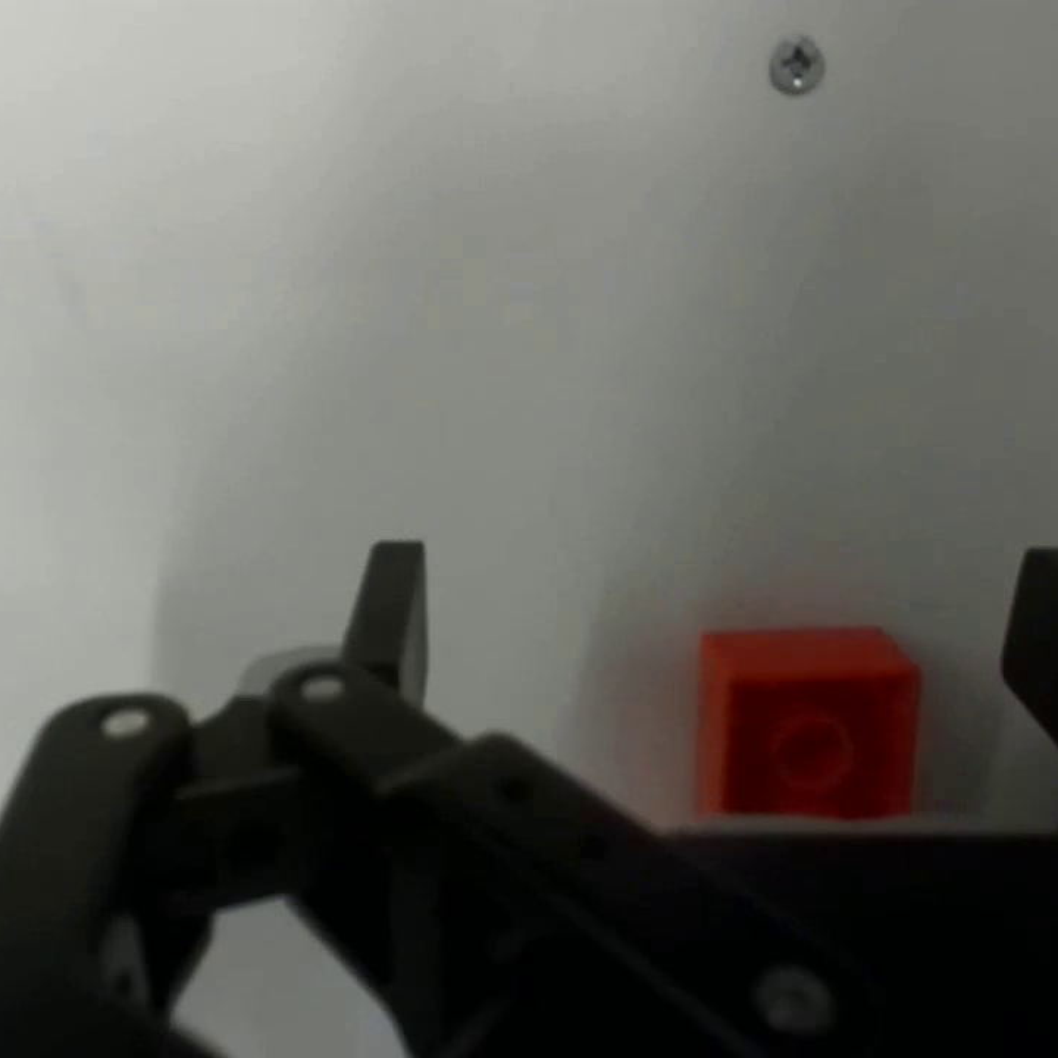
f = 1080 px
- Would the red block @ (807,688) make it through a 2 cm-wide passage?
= Nope
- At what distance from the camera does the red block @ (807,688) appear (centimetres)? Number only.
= 17.3
